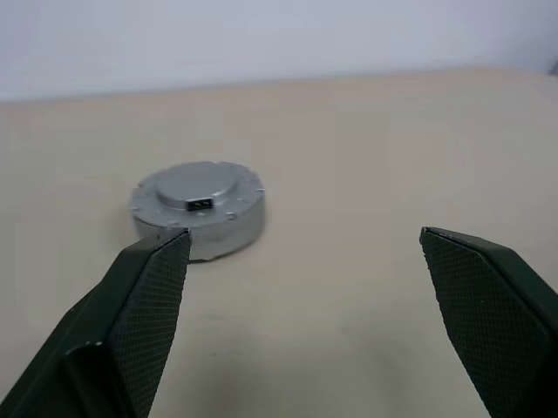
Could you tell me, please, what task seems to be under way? Probably reaching to pick something up
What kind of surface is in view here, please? A plain, light beige tabletop
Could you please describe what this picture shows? A round, silver-grey metal device with a raised centre and a small dark connector sits on a pale tabletop, with two dark gripper fingers in the foreground.
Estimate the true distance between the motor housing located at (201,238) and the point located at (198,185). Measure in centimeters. Roughly 3.8cm.
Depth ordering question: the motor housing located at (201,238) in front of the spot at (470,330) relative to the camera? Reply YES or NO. NO.
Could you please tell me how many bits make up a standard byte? Eight bits
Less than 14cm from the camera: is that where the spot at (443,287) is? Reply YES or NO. YES.
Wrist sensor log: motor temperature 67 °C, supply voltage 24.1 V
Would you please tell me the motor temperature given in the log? 67 °C
